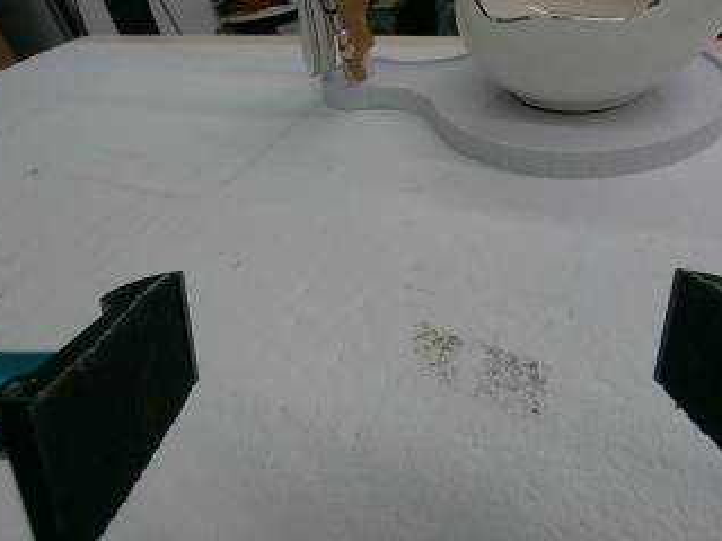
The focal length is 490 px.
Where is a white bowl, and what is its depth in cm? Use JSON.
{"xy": [576, 52], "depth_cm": 22.2}
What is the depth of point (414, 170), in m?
0.274
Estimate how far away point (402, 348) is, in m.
0.186
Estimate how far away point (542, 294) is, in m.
0.194
